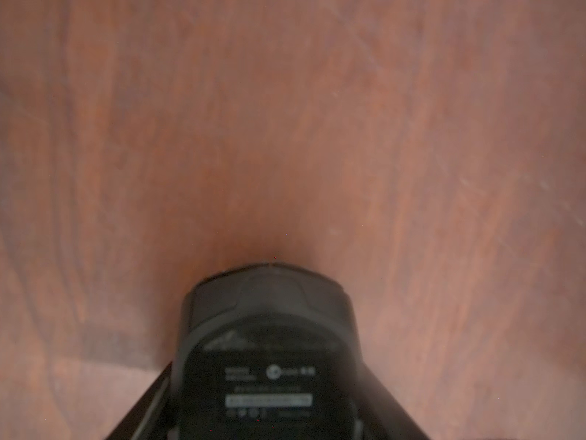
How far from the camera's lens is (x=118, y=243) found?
80mm

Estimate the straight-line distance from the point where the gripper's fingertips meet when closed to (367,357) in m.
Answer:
0.051

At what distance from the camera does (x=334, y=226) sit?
0.100 meters

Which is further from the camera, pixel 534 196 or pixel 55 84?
pixel 534 196

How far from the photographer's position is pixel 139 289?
8.5 centimetres

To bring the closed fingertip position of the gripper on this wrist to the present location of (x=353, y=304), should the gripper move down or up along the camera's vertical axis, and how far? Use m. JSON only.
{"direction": "up", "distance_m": 0.018}

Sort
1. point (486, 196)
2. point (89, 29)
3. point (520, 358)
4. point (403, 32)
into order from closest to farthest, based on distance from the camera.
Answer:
point (89, 29) < point (403, 32) < point (486, 196) < point (520, 358)

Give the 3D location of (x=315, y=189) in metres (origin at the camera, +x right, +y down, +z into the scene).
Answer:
(0.008, -0.011, 0.095)

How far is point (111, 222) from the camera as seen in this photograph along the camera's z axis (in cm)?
7.8

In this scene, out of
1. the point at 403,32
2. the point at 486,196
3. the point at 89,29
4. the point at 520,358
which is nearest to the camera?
the point at 89,29

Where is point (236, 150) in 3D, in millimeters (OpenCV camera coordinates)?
(-20, -22, 84)

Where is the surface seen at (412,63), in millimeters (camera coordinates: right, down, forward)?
(42, -52, 94)

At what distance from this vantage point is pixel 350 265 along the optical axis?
0.346ft

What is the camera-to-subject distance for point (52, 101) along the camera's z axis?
0.067 metres

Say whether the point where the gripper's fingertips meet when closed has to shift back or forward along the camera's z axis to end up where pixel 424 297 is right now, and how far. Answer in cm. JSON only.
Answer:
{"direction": "forward", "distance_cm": 2.6}

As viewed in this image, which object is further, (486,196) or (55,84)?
(486,196)

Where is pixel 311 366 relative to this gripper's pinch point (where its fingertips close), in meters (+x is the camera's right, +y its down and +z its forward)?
(0.015, -0.016, -0.028)

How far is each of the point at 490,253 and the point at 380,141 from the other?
0.075m

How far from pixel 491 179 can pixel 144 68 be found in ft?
0.453

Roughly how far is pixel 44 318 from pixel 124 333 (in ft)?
0.089

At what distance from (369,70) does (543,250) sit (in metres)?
0.118

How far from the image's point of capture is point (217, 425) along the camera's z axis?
0.062m

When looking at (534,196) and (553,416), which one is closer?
(534,196)

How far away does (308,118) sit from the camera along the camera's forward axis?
0.290ft

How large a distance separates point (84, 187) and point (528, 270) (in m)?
0.192

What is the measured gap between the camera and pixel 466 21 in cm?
9.6

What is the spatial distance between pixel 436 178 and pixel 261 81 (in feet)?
0.254
